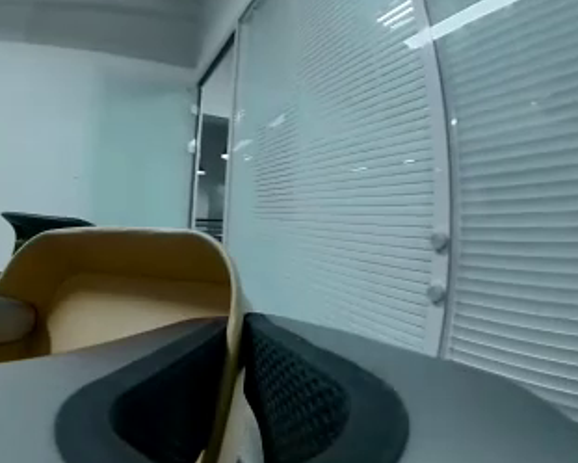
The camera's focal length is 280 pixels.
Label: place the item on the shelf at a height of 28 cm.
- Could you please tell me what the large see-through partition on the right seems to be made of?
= Glass, with metal framing
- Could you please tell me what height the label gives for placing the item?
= 28 cm
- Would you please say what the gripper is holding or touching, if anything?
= The edge of a tan, open container
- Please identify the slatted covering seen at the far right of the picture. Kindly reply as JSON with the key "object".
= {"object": "window blinds"}
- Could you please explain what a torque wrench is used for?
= A torque wrench is used to tighten a nut or bolt to a specific torque.
- What's the camera depth reading for point x=71, y=171 in meters?
= 1.67
- Is point x=253, y=289 at a shallower depth than point x=168, y=203? True or false?
= True
- How far does the camera sit from the container at x=114, y=294 in meters?
= 0.15
